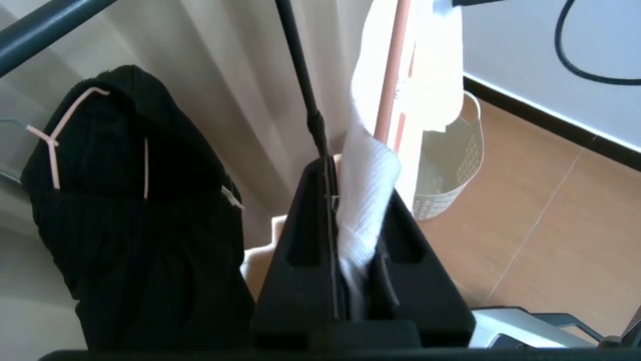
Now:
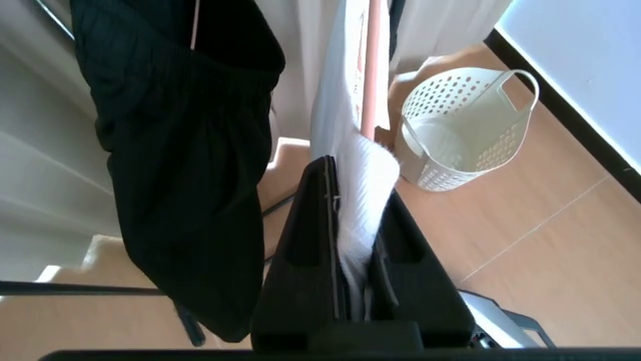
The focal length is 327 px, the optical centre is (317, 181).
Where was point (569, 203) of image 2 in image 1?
[558, 186]
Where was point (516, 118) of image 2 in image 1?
[471, 130]
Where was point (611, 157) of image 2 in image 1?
[576, 133]
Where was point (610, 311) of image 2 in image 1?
out of view
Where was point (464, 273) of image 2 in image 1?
[488, 288]
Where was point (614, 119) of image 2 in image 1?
[560, 100]
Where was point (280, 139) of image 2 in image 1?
[273, 219]
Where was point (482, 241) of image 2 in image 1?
[491, 250]
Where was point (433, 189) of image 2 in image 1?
[425, 217]
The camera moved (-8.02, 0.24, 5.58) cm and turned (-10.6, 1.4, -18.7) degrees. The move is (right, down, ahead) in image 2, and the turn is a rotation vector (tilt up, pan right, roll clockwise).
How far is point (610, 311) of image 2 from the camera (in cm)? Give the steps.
Match in image 1: out of view, so can't triangulate
Estimated depth ≈ 114.4 cm
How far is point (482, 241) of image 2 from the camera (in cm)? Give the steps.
Match in image 1: (491, 250)
Lens distortion: small
Corrected for the turn = (491, 250) rotated by (10.6, -1.4, 18.7) degrees = (455, 237)
Parallax in x = 455 − 482 = -27 px
Pixels from centre = 455 − 317 = 138 px
Depth = (focal length × move right − pixels from centre × move ahead) ÷ parallax = (327 × (-8.02) − 138 × 5.58) ÷ (-27) = (-2622.54 − 770.04) ÷ (-27) = -3392.58 ÷ (-27) = 125.7 cm
